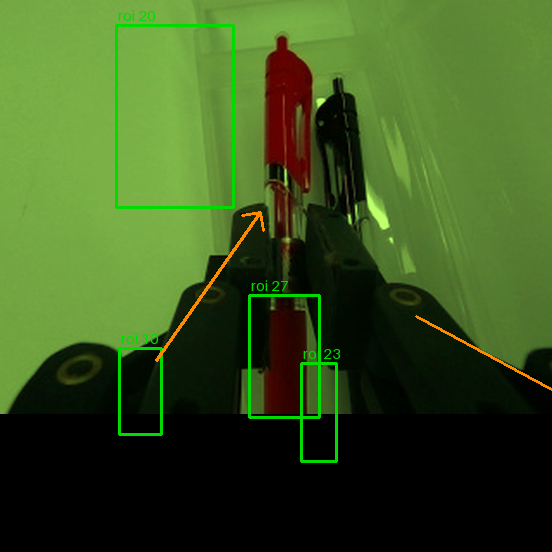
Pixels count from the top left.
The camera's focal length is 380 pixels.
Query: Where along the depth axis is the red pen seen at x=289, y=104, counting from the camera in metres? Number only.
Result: 0.105
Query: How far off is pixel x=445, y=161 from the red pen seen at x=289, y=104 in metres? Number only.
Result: 0.077
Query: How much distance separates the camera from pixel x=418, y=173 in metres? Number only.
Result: 0.148
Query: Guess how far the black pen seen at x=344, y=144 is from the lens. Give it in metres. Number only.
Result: 0.141
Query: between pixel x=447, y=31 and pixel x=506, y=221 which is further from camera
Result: pixel x=447, y=31
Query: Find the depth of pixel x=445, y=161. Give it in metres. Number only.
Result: 0.150
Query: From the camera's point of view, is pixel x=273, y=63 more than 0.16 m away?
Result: No
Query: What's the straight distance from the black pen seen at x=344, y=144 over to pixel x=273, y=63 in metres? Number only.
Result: 0.043
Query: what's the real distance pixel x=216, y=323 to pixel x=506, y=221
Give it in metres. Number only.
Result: 0.127
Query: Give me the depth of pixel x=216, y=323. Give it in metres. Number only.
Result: 0.059
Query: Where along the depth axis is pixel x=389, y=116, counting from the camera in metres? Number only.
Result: 0.154
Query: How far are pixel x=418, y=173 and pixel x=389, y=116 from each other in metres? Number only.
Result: 0.026
